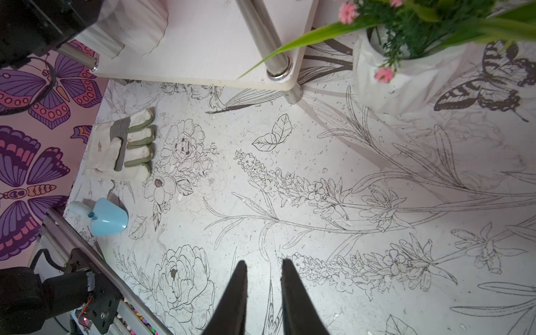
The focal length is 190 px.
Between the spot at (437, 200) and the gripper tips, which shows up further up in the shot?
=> the spot at (437, 200)
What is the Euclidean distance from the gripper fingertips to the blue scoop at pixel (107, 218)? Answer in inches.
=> 17.0in
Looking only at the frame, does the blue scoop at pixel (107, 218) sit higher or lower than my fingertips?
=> higher
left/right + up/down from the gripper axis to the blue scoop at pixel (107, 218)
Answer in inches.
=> left: 12.6in, down: 6.9in
